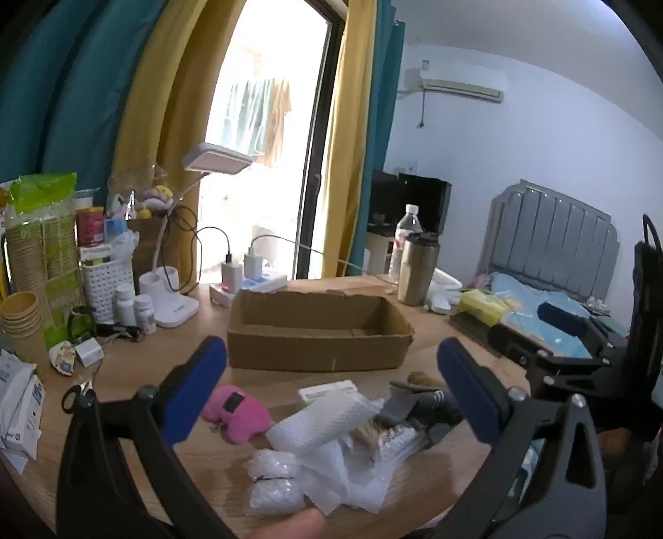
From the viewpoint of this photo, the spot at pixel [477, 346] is 43.0 centimeters away.
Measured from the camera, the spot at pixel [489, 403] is 6.4 centimeters away.
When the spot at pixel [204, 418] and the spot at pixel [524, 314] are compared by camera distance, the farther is the spot at pixel [524, 314].
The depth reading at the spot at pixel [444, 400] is 23.9 centimeters.
